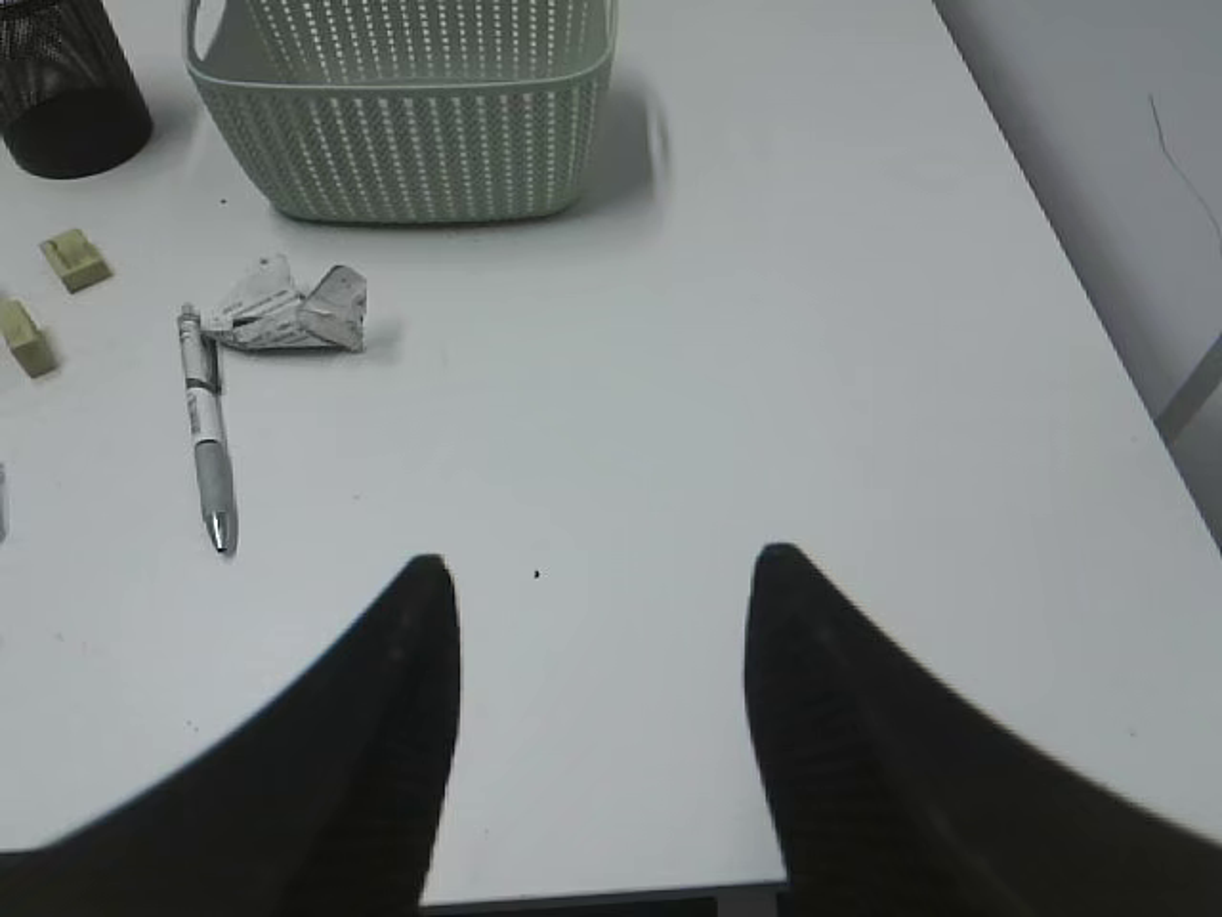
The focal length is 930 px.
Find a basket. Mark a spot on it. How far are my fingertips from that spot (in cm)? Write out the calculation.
Where the fingertips would meet: at (606, 619), depth: about 12.1 cm
Basket: at (401, 106), depth: about 43.2 cm
Forward = object depth - fingertip depth = 43.2 - 12.1 = 31.1 cm
Right of the fingertips: about -9.7 cm
Down from the fingertips: about -17.0 cm
Distance = sqrt(forward^2 + right^2 + down^2) = sqrt(31.1^2 + (-9.7)^2 + (-17.0)^2) = 36.7 cm
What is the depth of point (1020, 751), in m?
0.076
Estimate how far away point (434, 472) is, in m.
0.403
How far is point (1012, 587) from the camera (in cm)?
37.0
